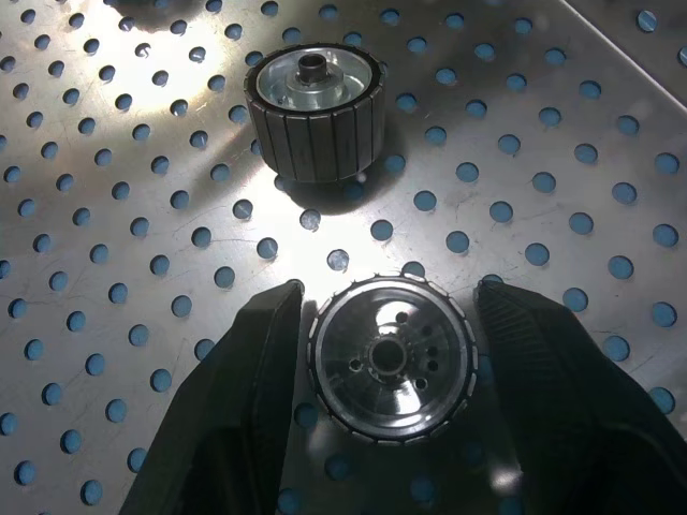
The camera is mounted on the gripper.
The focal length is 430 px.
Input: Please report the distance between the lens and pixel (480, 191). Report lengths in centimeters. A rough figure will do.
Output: 12 centimetres
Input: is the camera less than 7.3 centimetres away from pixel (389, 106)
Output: No
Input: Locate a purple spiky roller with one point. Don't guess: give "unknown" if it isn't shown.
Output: unknown
